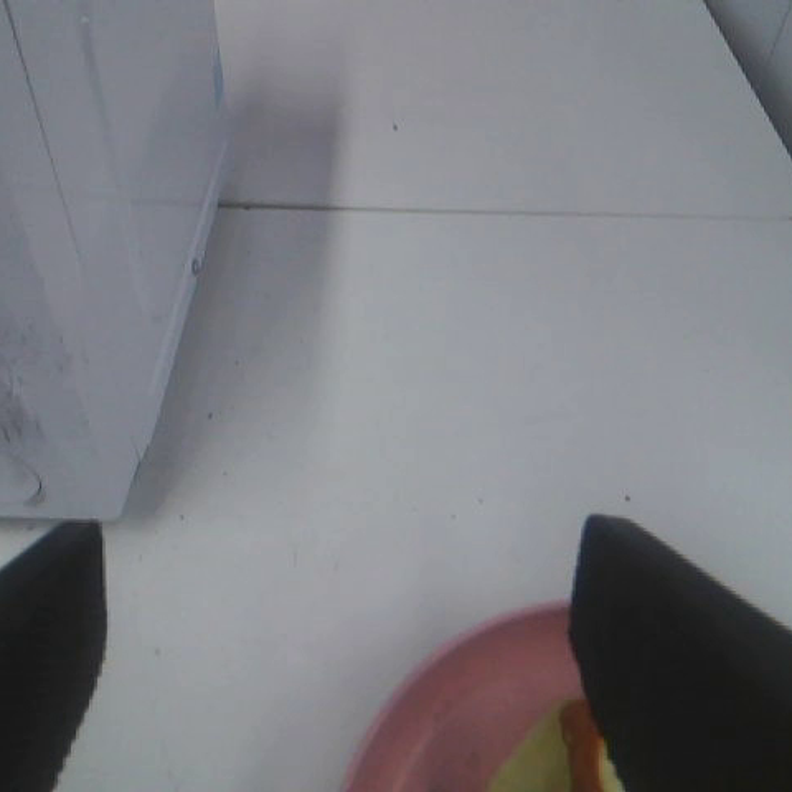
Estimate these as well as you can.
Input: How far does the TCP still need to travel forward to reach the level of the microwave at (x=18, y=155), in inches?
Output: Roughly 5.9 inches
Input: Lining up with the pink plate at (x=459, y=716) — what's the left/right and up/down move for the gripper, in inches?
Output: 1.8 inches to the right, then 6.1 inches down
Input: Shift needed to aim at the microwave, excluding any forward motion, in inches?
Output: 3.6 inches to the left, then 1.7 inches up
